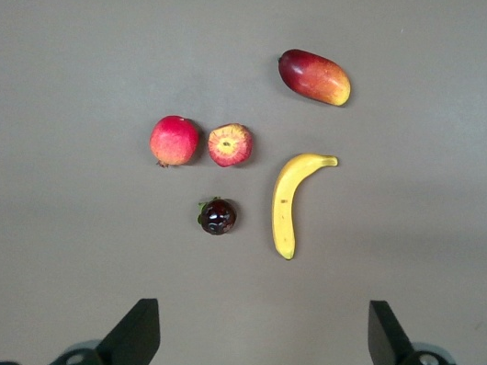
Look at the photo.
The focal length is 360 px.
> When shrinking the frame from the left edge only, which survives the crop longest, the smooth red round fruit at (174, 136) or the yellow banana?
the yellow banana
> From the camera's view, to catch the small dark round fruit at (216, 219) before it topples sideways into the yellow banana, put the support on its left or right side?
right
> If the image were displayed upside down on a monitor, which of the small dark round fruit at (216, 219) or the yellow banana would a viewer see further down the screen?
the yellow banana
